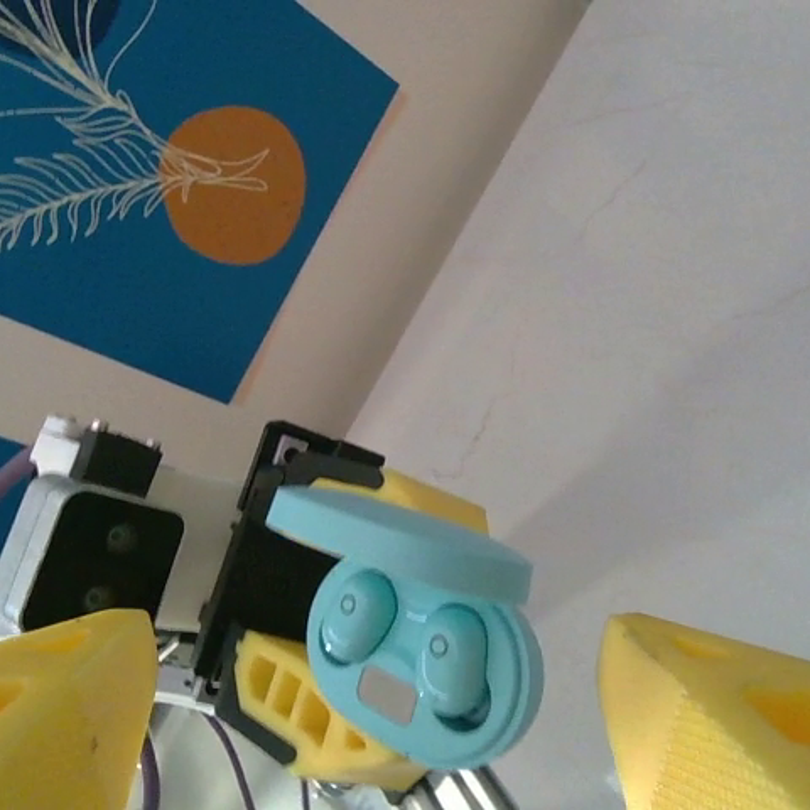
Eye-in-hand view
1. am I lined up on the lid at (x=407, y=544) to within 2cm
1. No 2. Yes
2.
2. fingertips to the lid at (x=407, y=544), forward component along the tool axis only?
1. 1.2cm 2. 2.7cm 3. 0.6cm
2.
